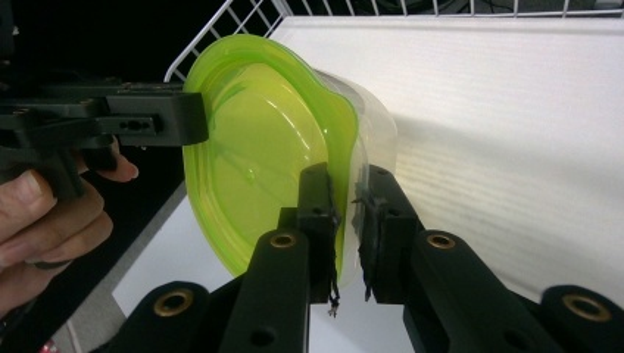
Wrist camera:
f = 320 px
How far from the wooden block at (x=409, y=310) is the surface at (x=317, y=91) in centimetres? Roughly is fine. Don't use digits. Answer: no wooden block visible
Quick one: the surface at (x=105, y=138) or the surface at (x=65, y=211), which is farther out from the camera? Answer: the surface at (x=65, y=211)
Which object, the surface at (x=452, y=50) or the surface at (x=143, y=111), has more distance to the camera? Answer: the surface at (x=452, y=50)
